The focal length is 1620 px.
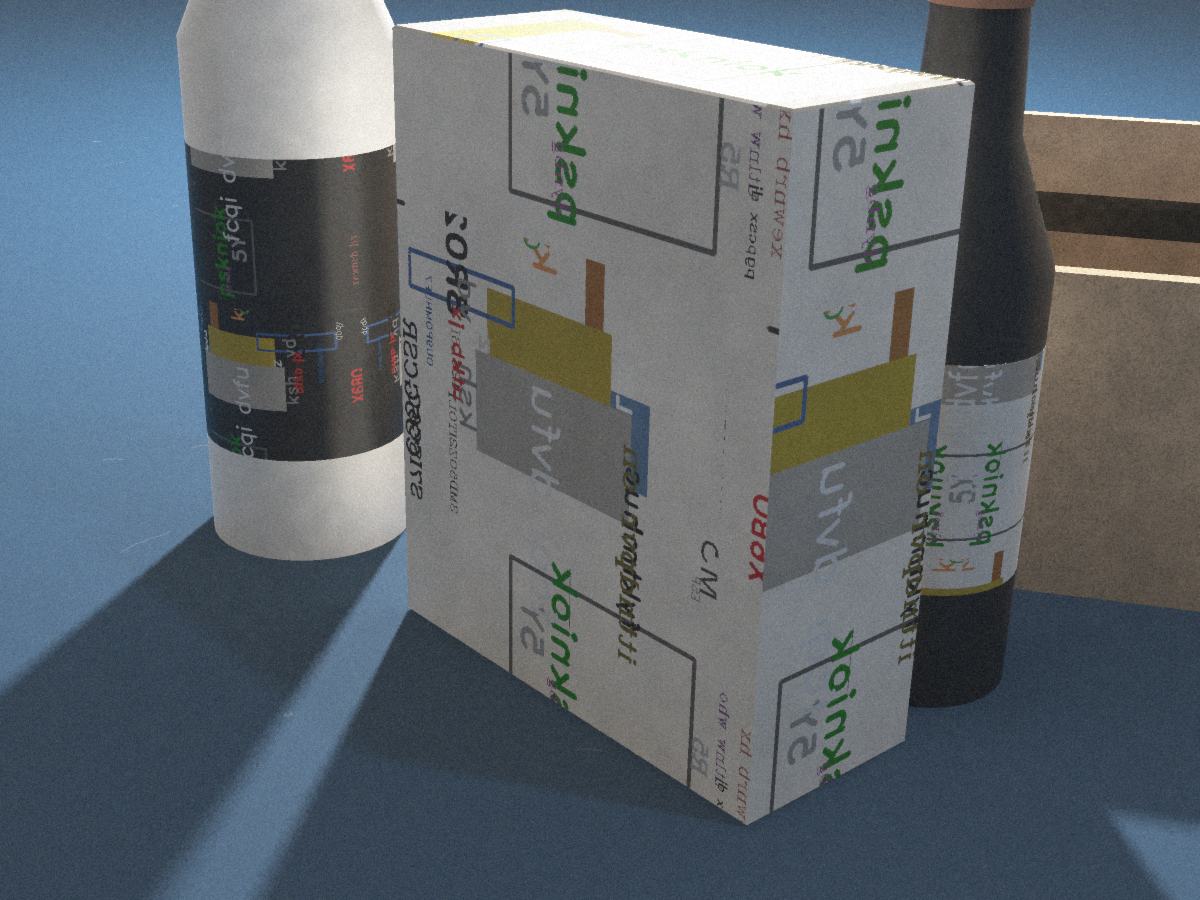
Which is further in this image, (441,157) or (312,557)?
(312,557)

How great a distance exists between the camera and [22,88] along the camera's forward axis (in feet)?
4.845

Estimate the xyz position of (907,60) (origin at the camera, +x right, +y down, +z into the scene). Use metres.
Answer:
(0.328, -0.415, 1.732)

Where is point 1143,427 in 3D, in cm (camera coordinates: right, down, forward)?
(18.8, -0.8, 56.0)

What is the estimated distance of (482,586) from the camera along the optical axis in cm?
52.9

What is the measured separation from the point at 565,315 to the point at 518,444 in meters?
0.051

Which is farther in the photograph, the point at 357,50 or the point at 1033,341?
the point at 357,50

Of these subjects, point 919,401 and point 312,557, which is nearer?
point 919,401

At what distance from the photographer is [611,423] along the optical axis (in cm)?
45.8

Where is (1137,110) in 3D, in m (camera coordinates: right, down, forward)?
(0.492, -0.311, 1.488)

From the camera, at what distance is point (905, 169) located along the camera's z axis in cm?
41.2

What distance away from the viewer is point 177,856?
437 mm

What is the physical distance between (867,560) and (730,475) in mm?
55

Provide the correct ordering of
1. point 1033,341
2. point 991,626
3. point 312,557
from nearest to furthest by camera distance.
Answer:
1. point 1033,341
2. point 991,626
3. point 312,557

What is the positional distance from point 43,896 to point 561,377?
0.647ft

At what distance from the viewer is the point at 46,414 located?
734mm

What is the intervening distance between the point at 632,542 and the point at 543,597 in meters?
0.052

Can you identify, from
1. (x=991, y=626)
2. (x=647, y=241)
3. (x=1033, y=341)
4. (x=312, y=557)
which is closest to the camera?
(x=647, y=241)

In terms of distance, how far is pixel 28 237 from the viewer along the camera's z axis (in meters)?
1.010

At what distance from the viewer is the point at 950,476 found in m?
0.485

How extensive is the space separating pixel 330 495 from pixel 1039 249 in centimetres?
26.9

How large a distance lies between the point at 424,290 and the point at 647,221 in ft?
0.366

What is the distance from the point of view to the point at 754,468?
41.7cm
